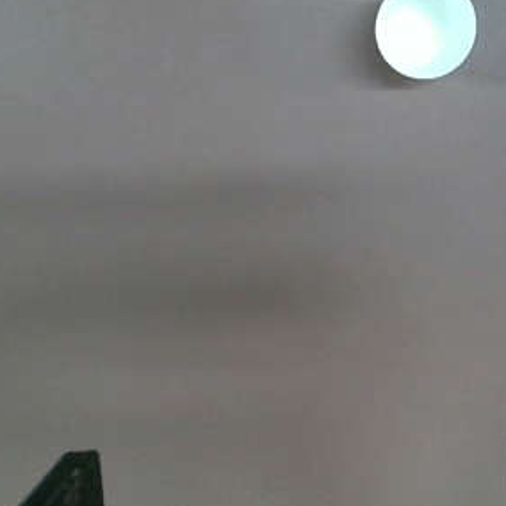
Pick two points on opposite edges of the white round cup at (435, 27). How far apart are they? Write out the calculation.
Actual size ≈ 7.7 cm
Endpoints: (376, 27), (474, 27)
Size in pixels = 474 - 376 = 98 px
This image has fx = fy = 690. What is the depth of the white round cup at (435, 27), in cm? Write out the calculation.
Depth = focal length * actual size / size in pixels = 690 * 7.7 / 98 = 54.2 cm
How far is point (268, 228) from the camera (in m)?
0.633
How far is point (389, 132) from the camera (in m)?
0.614
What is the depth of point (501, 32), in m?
0.597
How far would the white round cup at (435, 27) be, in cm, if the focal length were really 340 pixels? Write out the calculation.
Depth = focal length * actual size / size in pixels = 340 * 7.7 / 98 = 26.7 cm
